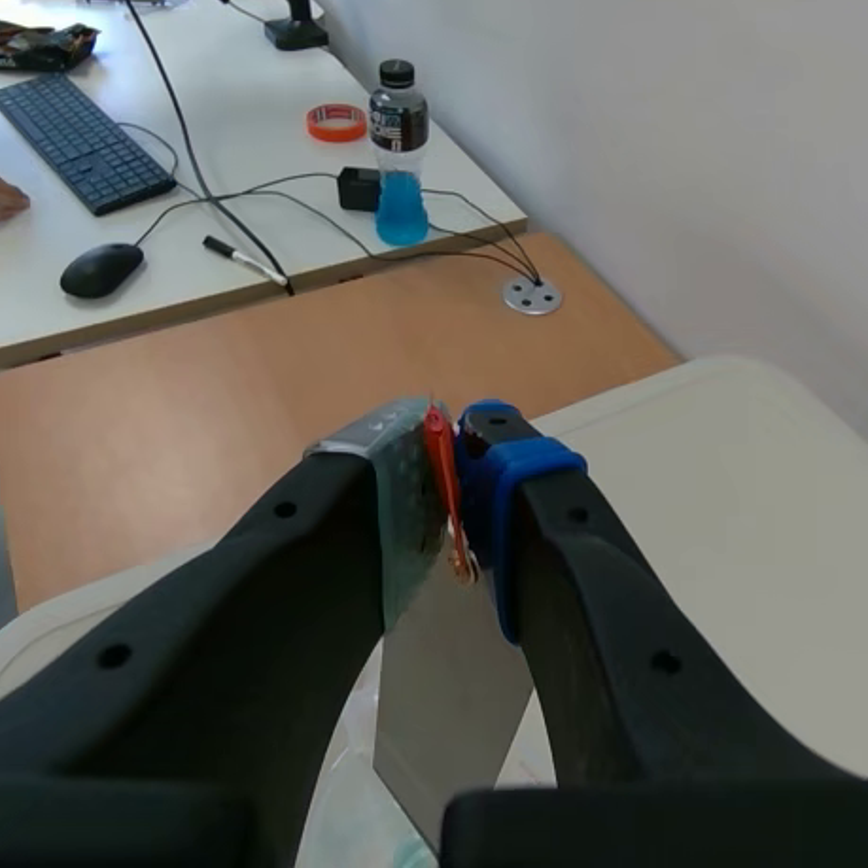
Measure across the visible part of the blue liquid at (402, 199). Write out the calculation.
Actual size ≈ 9.0 cm
Edge pixels: (402, 173), (402, 244)
Apparent size = 244 - 173 = 71 px
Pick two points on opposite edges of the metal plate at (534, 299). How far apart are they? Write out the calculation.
Actual size ≈ 7.6 cm
Edge pixels: (503, 291), (562, 302)
Apparent size = sqrt((562 - 503)^2 + (302 - 291)^2) = 60 px
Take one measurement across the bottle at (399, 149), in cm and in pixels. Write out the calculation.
Actual size ≈ 22.6 cm
Edge pixels: (399, 59), (399, 244)
Apparent size = 244 - 59 = 185 px
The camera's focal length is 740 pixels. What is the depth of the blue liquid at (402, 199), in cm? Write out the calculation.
Depth = focal length * actual size / apparent size = 740 * 9.0 / 71 = 93.8 cm
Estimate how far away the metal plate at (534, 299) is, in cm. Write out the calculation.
Depth = focal length * actual size / apparent size = 740 * 7.6 / 60 = 93.7 cm
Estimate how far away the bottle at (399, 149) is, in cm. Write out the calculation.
Depth = focal length * actual size / apparent size = 740 * 22.6 / 185 = 90.4 cm
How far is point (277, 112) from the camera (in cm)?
117.6
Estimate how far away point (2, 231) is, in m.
0.910
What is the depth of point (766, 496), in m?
0.468
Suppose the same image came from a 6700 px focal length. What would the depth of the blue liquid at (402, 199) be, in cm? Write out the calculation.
Depth = focal length * actual size / apparent size = 6700 * 9.0 / 71 = 849.3 cm
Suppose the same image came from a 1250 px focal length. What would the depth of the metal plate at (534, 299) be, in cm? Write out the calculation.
Depth = focal length * actual size / apparent size = 1250 * 7.6 / 60 = 158.3 cm
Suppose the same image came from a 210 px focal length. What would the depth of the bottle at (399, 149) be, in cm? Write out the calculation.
Depth = focal length * actual size / apparent size = 210 * 22.6 / 185 = 25.7 cm
